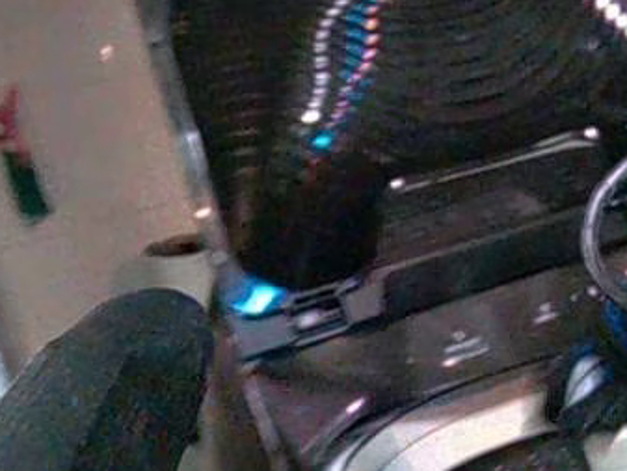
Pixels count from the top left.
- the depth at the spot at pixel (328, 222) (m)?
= 0.615
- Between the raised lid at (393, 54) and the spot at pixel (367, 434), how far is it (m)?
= 0.320
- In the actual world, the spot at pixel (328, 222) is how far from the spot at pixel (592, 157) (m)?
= 0.252
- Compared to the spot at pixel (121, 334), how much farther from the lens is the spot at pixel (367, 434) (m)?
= 0.550
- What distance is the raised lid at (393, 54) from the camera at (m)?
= 0.610
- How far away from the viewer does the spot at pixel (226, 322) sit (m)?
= 0.632
